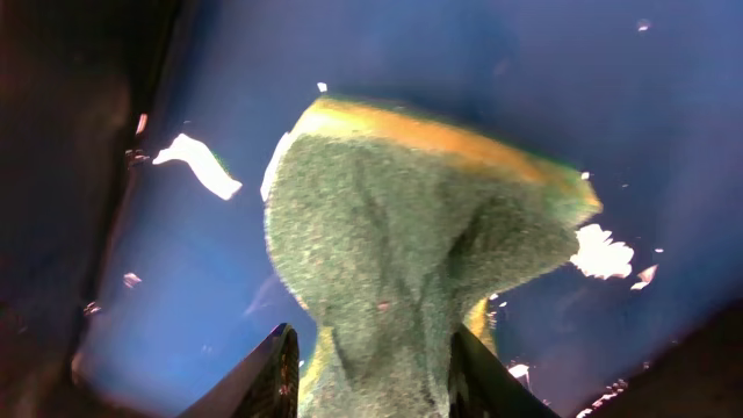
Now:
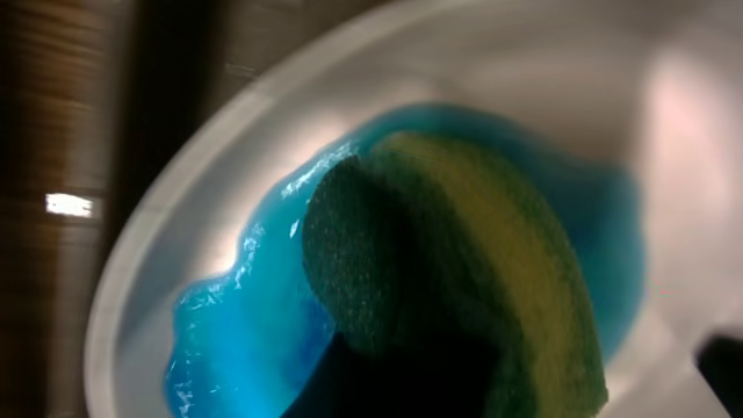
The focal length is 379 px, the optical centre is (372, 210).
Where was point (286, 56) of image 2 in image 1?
out of view
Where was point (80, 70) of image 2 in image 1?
out of view
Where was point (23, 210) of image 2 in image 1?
out of view
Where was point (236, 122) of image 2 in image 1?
out of view
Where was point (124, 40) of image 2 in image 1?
out of view
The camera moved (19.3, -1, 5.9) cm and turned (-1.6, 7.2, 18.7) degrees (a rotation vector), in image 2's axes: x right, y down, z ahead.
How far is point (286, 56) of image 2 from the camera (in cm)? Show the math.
Same point in image 1: out of view, so can't triangulate
Depth ≈ 7.0 cm
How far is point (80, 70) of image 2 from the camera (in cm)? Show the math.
Same point in image 1: out of view, so can't triangulate
Depth ≈ 6.5 cm
